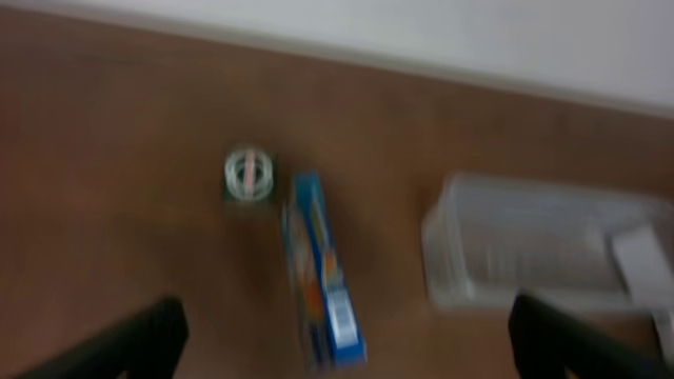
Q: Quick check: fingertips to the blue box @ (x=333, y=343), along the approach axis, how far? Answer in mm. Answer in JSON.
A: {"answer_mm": 114}
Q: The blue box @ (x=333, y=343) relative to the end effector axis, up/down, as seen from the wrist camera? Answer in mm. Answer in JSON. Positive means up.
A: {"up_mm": -150}
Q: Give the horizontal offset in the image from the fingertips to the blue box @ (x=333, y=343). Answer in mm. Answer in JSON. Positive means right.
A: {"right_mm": -4}
